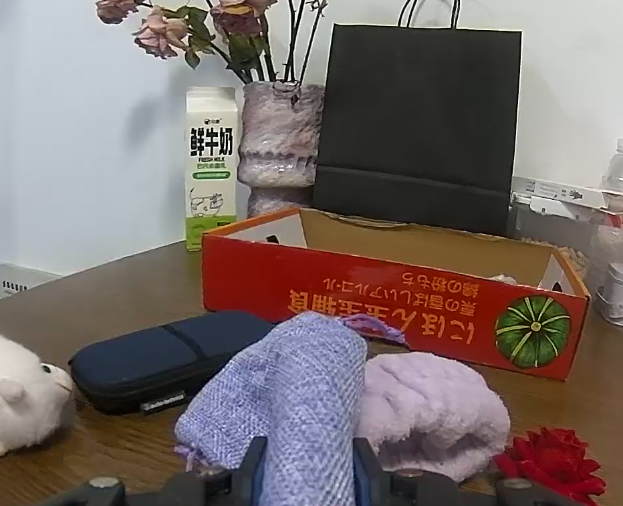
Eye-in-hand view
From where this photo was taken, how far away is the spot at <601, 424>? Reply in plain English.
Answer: Judging by eye, the spot at <601, 424> is 0.286 m from the camera.
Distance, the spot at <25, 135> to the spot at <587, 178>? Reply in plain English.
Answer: The segment joining the spot at <25, 135> and the spot at <587, 178> has a length of 1.200 m.
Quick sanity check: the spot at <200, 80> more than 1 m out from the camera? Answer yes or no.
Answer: no
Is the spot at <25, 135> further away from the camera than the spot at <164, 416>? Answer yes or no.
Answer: yes
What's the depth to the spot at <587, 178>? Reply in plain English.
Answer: The spot at <587, 178> is at a depth of 0.621 m.
